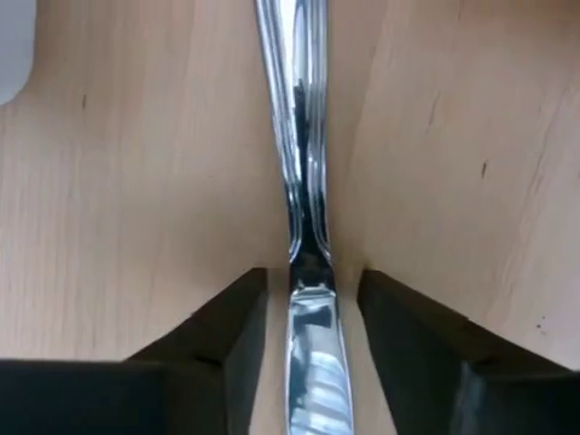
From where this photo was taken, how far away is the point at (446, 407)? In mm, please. 63 mm.
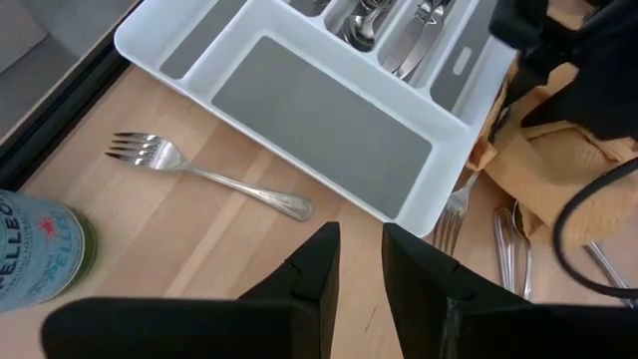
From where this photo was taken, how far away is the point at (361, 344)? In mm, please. 288 mm.
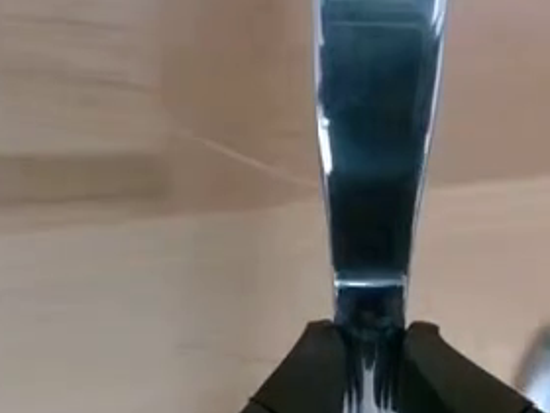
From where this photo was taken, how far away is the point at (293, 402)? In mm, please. 74 mm.
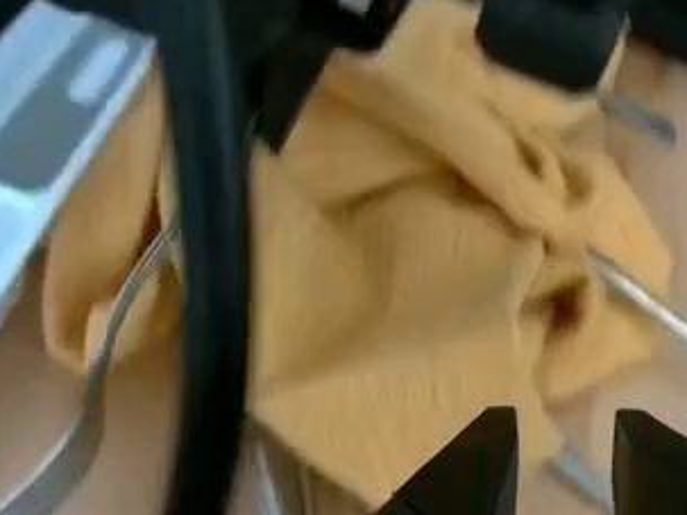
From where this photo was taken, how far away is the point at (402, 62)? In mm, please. 316 mm.
